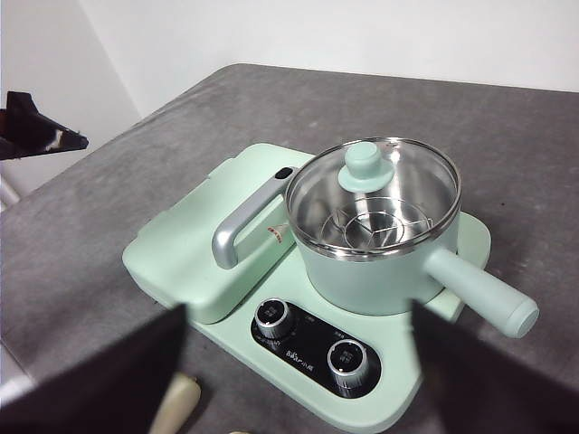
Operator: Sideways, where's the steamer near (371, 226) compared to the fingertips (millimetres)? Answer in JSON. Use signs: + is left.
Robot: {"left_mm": -70}
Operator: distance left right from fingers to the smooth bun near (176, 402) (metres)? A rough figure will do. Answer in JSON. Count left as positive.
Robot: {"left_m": 0.11}
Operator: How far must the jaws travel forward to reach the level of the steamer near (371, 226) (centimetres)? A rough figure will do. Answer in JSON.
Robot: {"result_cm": 25}
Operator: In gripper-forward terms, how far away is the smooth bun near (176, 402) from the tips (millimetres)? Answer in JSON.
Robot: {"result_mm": 191}
